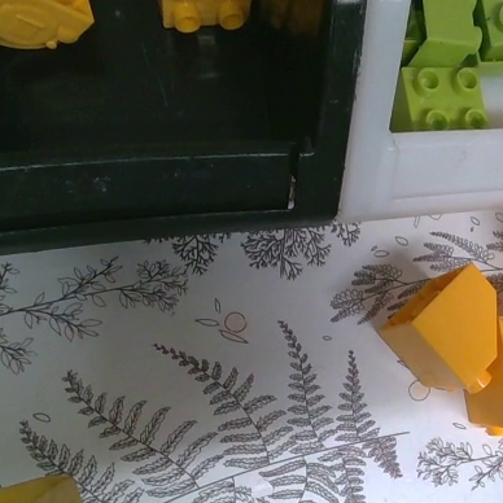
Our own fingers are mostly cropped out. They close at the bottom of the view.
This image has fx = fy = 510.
Per the wrist feed, pointing the jaws at the white bin @ (x=488, y=162) needs a move up.
The end effector reaches the black bin @ (x=138, y=188) with its fingertips after moving 5cm left, 4cm up and 7cm forward.
The z-distance from the camera to the white bin @ (x=488, y=162) is 16cm.
Taken left-right from the claw, the white bin @ (x=488, y=162) is located 5cm right.
